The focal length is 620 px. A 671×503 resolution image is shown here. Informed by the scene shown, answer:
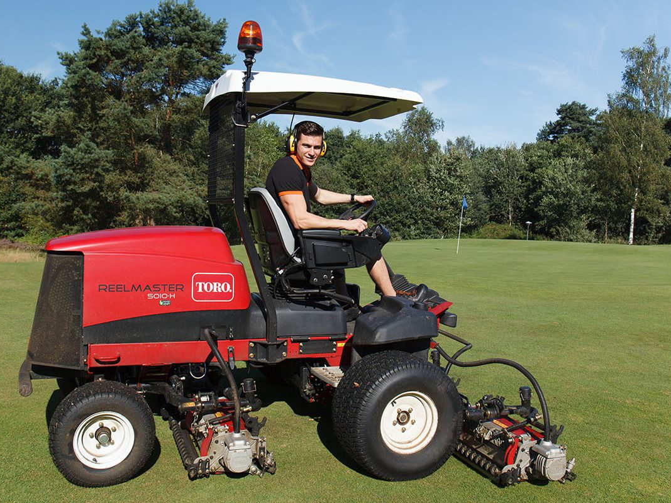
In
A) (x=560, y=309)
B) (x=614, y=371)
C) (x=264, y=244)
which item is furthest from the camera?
(x=560, y=309)

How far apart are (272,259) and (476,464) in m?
1.85

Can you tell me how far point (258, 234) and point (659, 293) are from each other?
11440 millimetres

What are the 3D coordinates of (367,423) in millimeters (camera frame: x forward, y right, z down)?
(3643, 187, 1013)

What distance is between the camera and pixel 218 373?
14.4ft

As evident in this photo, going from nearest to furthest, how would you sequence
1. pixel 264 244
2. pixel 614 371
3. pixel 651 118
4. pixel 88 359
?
pixel 88 359 < pixel 264 244 < pixel 614 371 < pixel 651 118

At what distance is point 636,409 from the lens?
5.33m

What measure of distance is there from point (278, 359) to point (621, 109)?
47143mm

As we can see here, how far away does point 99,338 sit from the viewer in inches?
139

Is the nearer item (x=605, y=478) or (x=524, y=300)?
(x=605, y=478)

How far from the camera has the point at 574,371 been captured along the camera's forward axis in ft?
21.6

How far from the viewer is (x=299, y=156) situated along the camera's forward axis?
4.29 meters

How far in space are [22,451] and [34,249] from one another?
3000cm

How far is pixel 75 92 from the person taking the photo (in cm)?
2939

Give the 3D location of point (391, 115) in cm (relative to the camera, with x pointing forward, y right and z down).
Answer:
(481, 43, -106)

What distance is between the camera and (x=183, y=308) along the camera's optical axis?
3.70 metres

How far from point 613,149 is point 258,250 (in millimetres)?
45170

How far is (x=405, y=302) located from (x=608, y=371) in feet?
11.6

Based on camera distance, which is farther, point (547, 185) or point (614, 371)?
point (547, 185)

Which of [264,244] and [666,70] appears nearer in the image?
[264,244]

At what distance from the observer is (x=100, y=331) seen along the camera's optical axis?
3.52 m

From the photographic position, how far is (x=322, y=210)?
3826 centimetres

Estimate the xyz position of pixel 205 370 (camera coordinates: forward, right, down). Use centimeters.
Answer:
(400, -85, 78)
